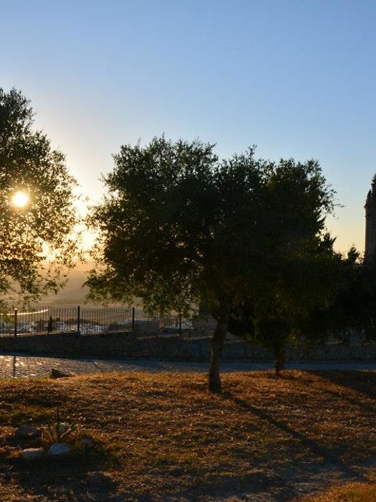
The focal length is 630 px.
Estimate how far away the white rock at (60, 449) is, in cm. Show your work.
Edge pixels: (47, 450), (70, 449)
Physical span ≈ 38.1 cm
Span in the image = √((70 − 47)² + (450 − 449)²) = 23 px
Distance from the camera = focal length × physical span ÷ span in the image = 630 × 38.1 ÷ 23 = 1043.6 cm
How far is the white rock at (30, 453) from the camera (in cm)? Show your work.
Edge pixels: (20, 454), (44, 453)
Physical span ≈ 39.6 cm
Span in the image = √((44 − 20)² + (454 − 453)²) = 24 px
Distance from the camera = focal length × physical span ÷ span in the image = 630 × 39.6 ÷ 24 = 1039.5 cm
